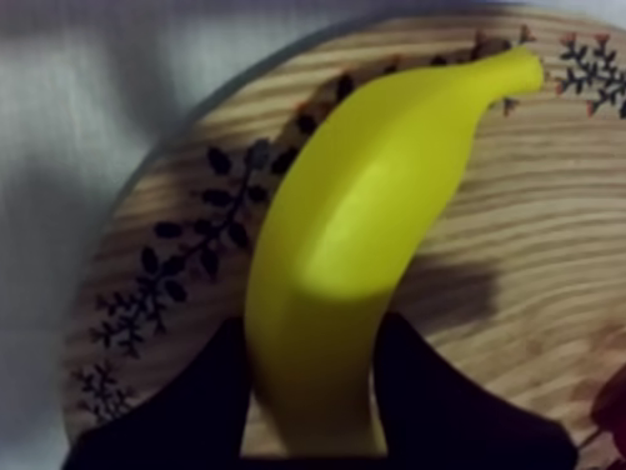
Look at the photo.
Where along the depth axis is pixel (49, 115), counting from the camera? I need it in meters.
Pixel (49, 115) sits about 0.130m away.
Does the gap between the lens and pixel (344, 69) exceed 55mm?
Yes
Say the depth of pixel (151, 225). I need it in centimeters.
Estimated at 13.0cm.
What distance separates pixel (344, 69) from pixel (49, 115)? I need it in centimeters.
They're about 9.0cm apart.
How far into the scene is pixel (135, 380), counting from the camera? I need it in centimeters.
Its depth is about 14.7cm.
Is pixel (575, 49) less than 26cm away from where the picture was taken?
Yes
